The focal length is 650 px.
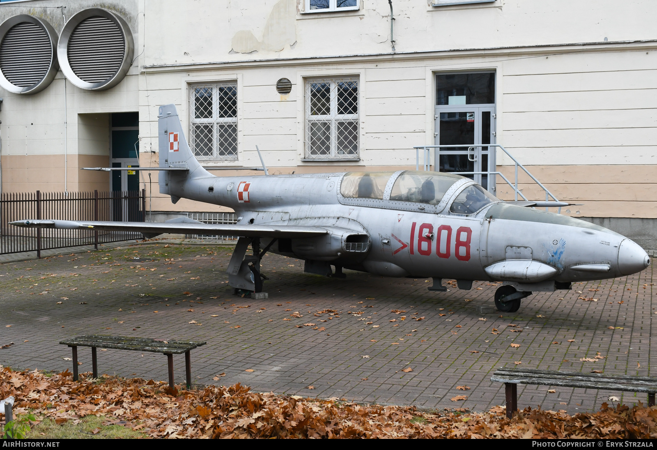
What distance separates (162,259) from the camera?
1608cm

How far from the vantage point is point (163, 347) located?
5.92 meters

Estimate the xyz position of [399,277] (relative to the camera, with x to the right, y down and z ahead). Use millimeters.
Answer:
(1158, 856, 10609)

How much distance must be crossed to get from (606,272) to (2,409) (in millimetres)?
6966

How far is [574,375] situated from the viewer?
4926 millimetres

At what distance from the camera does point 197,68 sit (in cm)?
1936

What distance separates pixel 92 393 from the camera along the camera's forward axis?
5.80m

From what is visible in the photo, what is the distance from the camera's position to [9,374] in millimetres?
6309

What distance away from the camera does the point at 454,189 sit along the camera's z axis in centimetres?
977

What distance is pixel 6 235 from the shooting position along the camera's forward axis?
19.8 metres

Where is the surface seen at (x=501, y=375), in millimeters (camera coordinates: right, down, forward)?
(1329, 1153, 4969)

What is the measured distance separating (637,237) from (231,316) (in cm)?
1084

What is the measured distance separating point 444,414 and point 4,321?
22.3 feet

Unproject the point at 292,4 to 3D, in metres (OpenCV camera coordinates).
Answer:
(-1.01, -6.24, 18.38)

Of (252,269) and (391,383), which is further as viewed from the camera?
(252,269)

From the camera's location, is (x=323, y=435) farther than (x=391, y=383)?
No

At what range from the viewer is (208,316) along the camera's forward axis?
946 cm

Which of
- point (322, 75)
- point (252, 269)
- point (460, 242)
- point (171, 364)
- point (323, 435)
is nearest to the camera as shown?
point (323, 435)

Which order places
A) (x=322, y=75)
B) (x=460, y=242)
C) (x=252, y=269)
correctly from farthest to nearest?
(x=322, y=75), (x=252, y=269), (x=460, y=242)

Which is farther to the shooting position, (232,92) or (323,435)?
(232,92)

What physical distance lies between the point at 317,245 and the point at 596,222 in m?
8.61

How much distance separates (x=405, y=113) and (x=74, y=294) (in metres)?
9.95

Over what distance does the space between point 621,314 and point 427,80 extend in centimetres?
965
